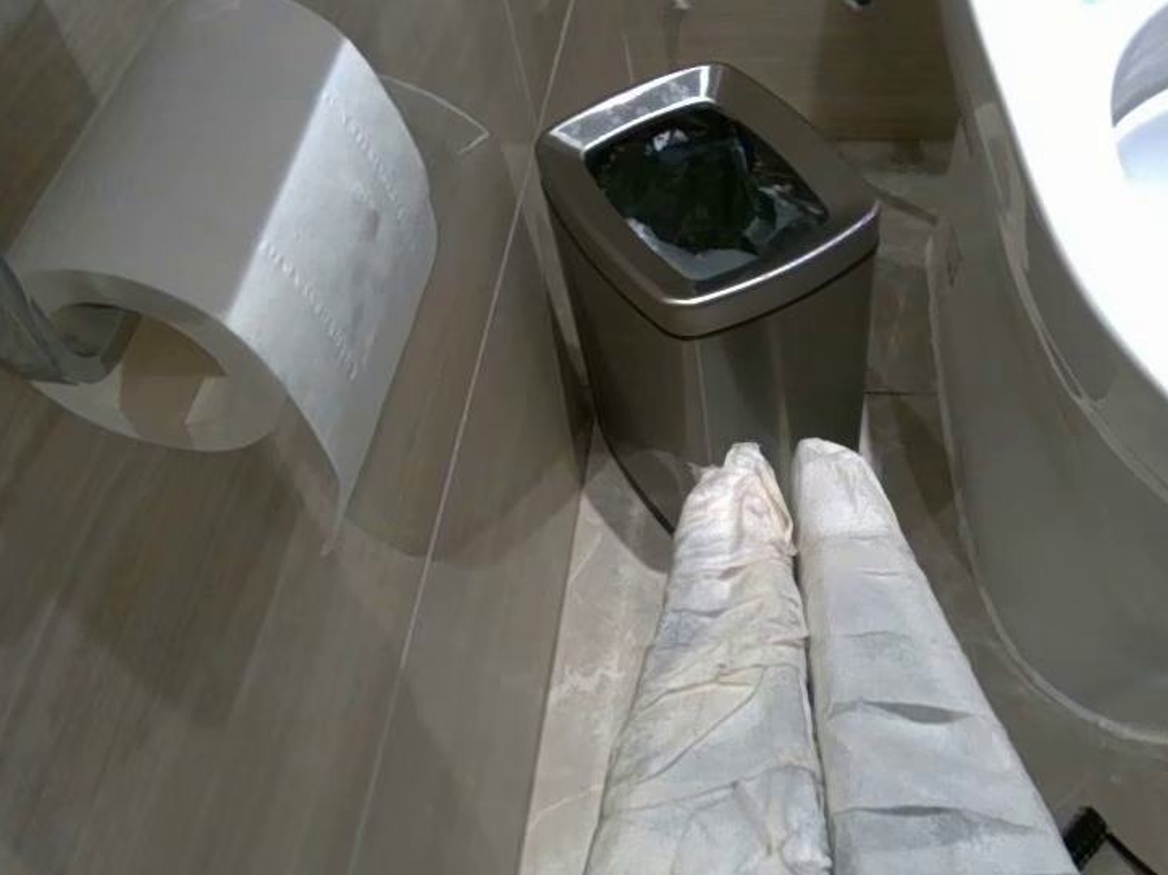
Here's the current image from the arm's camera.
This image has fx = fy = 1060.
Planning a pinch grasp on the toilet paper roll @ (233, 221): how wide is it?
Approximately 9.8 centimeters.
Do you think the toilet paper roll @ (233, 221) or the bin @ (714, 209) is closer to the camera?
The toilet paper roll.
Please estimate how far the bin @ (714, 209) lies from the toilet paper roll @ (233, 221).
Approximately 55.8 centimeters.
